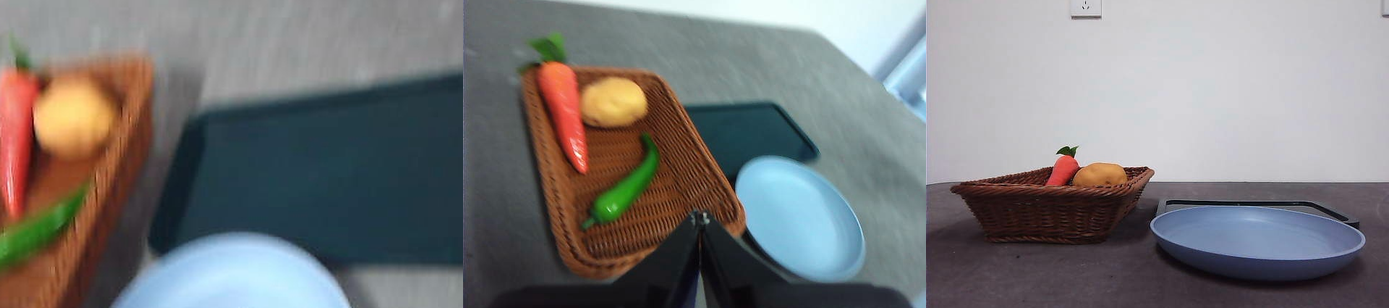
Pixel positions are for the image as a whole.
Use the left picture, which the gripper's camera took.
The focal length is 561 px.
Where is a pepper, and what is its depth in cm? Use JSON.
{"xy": [24, 238], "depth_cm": 49.4}
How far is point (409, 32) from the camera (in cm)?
46.5
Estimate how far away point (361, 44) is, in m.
0.482
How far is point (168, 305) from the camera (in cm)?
42.9
